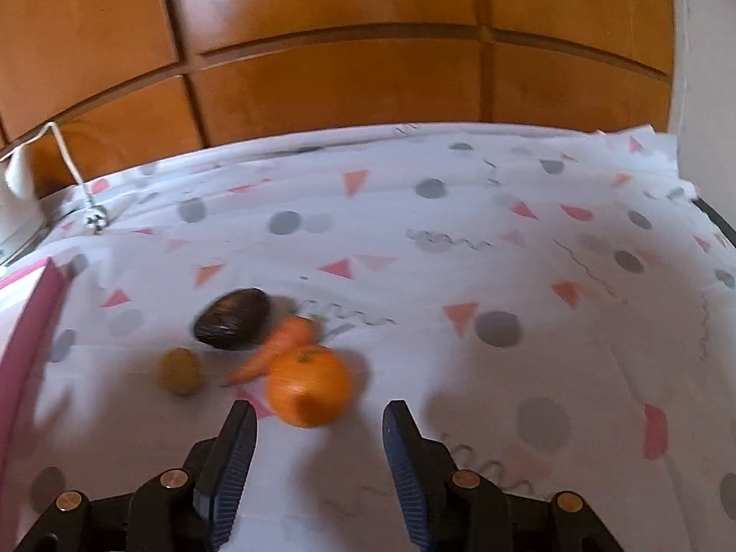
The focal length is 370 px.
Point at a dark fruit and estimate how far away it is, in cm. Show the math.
Position in the image: (229, 324)
Edge pixels: (209, 344), (262, 291)
Apparent size = √((262 − 209)² + (344 − 291)²) = 75 px
Real size ≈ 4.2 cm
Distance from the camera = focal length × real size ÷ apparent size = 370 × 4.2 ÷ 75 = 20.7 cm
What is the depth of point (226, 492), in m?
0.077
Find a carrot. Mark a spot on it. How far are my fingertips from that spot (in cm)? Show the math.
Where the fingertips would meet: at (320, 411), depth ≈ 12.9 cm
Carrot: at (298, 332), depth ≈ 19.5 cm
Ahead = object depth − fingertip depth = 19.5 − 12.9 = 6.6 cm
Right of the fingertips ≈ -1.2 cm
Down from the fingertips ≈ -2.5 cm
Total distance = √(ahead² + right² + down²) = √(6.6² + (-1.2)² + (-2.5)²) = 7.2 cm
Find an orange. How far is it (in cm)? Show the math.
Position in the image: (308, 383)
Edge pixels: (267, 395), (351, 377)
Apparent size = √((351 − 267)² + (395 − 377)²) = 86 px
Real size ≈ 3.8 cm
Distance from the camera = focal length × real size ÷ apparent size = 370 × 3.8 ÷ 86 = 16.3 cm
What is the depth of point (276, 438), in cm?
16.3
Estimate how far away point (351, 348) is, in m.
0.200
